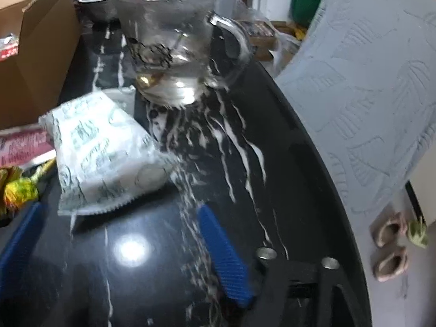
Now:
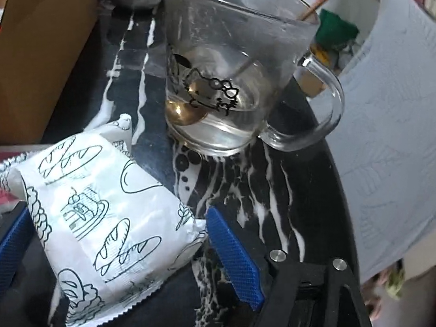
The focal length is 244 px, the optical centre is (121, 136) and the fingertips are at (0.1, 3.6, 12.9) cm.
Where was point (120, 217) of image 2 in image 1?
[103, 138]
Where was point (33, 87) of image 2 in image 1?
[43, 81]
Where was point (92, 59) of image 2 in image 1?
[80, 65]
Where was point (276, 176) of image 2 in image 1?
[228, 111]
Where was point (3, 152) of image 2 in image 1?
[27, 128]
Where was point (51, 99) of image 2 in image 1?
[56, 91]
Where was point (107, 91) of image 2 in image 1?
[95, 82]
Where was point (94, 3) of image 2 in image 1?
[76, 23]
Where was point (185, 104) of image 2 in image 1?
[150, 75]
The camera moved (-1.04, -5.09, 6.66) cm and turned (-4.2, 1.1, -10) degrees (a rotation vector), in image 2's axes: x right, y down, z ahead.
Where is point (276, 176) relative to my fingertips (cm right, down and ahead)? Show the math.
Same point in image 1: (228, 111)
Lens distortion: too large to triangulate
Depth by eye ~ 15.0 cm
Right of the camera ~ 11.3 cm
Down from the camera ~ 3.0 cm
From the fingertips = (right, down, depth) - fingertips = (11.3, 3.0, 15.0) - (0.1, 3.6, 12.9) = (11.2, -0.6, 2.1) cm
Would closing now pinch that exact spot? no
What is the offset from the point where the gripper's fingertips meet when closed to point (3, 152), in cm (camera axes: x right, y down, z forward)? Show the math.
Same point in image 1: (27, 128)
Lens distortion: large, but it has little effect on this depth
With the camera's turn undone = (27, 128) rotated by (4.2, -1.1, 10) degrees = (25, 93)
Disparity in y = 93 - 152 = -59 px
Pixels from centre = 93 - 136 = -43 px
Depth = (focal length * move down - pixels from centre * move ahead) / disparity = (244 * (-5.09) - (-43) * 6.66) / (-59) = (-1241.96 - (-286.38)) / (-59) = -955.58 / (-59) = 16.2 cm
Right of the camera ~ -8.6 cm
Down from the camera ~ 1.2 cm
From the fingertips = (right, down, depth) - fingertips = (-8.6, 1.2, 16.2) - (0.1, 3.6, 12.9) = (-8.7, -2.4, 3.3) cm
Would closing now pinch that exact spot? no
